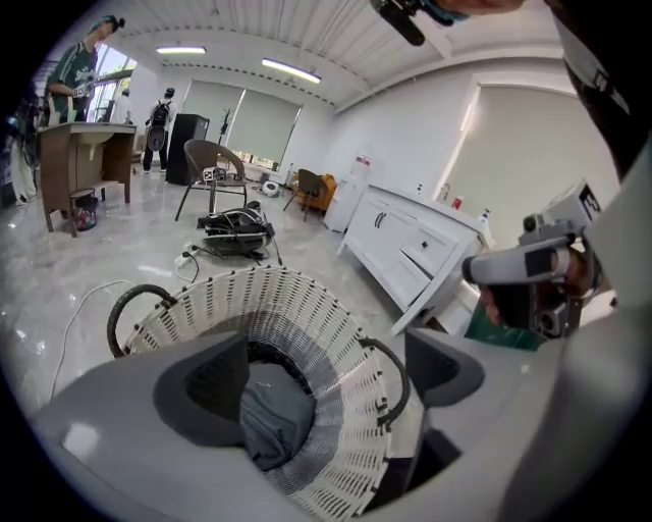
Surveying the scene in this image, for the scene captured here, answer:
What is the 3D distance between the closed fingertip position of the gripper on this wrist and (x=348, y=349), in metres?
0.225

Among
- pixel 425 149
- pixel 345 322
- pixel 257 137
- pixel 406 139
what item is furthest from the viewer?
pixel 257 137

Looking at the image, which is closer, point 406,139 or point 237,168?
point 237,168

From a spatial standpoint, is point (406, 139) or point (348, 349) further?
point (406, 139)

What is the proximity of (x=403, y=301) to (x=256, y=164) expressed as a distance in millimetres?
4995

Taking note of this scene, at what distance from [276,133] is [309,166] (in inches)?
54.47

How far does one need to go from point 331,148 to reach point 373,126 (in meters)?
1.675

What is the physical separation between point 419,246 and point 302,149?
4.474 m

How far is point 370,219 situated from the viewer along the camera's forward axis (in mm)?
1200

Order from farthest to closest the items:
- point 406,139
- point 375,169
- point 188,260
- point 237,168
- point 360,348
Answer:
point 375,169, point 406,139, point 237,168, point 188,260, point 360,348

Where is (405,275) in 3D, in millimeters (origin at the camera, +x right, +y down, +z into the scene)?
(457, 96, 861)

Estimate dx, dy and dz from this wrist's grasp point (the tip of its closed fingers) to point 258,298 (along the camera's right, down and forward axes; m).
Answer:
(-0.184, 0.041, 0.242)

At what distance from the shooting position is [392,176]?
65.03 inches

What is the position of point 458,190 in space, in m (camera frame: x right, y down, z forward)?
(1.183, -0.640, 1.085)

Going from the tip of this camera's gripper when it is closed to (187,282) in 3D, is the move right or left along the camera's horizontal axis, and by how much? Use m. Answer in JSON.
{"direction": "left", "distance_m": 0.699}

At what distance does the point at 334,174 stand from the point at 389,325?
311.0cm

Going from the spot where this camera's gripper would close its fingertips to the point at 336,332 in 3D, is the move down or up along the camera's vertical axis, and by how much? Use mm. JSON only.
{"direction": "down", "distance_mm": 109}

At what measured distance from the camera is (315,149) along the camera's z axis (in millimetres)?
3830

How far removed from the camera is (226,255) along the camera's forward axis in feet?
2.802

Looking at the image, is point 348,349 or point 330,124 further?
point 330,124

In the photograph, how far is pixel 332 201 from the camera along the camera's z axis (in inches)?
87.98

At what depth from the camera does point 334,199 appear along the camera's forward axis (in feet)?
7.191

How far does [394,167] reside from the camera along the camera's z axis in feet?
5.352

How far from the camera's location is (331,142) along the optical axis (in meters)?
3.517

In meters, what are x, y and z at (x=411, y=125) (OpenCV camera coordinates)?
(1.014, -1.674, 1.411)

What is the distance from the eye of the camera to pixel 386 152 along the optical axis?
1769mm

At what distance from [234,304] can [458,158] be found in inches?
78.01
